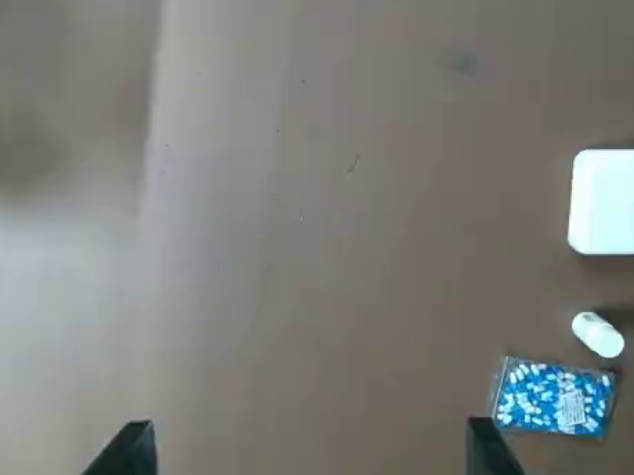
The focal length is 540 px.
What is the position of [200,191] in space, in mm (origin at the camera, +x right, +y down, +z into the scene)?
(-121, -49, 568)

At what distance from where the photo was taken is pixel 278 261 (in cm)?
58.2

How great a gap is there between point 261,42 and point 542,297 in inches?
15.94

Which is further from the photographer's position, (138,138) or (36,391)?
(36,391)

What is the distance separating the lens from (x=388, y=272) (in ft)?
1.906

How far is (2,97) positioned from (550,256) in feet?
1.956

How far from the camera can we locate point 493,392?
0.606 m

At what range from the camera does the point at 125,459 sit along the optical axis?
0.401ft

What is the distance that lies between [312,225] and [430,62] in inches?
8.10

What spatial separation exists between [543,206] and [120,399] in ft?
1.704

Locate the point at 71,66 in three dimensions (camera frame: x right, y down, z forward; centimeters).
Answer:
(-24.6, -17.1, 54.5)

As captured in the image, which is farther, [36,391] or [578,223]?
[36,391]

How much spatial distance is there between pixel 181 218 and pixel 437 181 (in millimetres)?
273

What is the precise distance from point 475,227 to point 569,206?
0.103 metres

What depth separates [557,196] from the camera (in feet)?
1.830

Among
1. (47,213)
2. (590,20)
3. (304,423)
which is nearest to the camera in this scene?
(590,20)

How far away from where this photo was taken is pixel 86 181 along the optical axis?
56.9 cm

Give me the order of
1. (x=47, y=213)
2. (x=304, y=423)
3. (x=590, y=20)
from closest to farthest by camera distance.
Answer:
(x=590, y=20)
(x=47, y=213)
(x=304, y=423)

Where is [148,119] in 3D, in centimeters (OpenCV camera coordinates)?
(-17.1, -12.1, 55.4)

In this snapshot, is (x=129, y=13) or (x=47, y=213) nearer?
(x=129, y=13)

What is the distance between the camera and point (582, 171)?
533 mm

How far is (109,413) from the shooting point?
2.053ft

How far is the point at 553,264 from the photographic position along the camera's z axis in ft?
1.883
